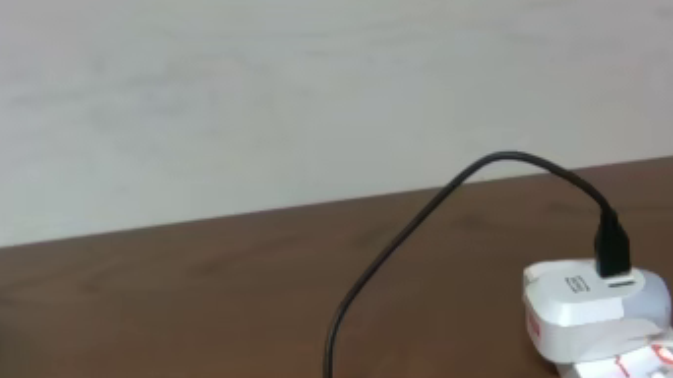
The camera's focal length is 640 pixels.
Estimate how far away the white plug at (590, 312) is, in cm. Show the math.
Actual span: about 7.0 cm
Edge pixels: (526, 312), (670, 312)
Span in pixels = 670 - 526 = 144 px
Depth = focal length * actual span / span in pixels = 640 * 7.0 / 144 = 31.1 cm
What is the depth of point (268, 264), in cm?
53.5
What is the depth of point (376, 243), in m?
0.541
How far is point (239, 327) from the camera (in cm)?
46.1
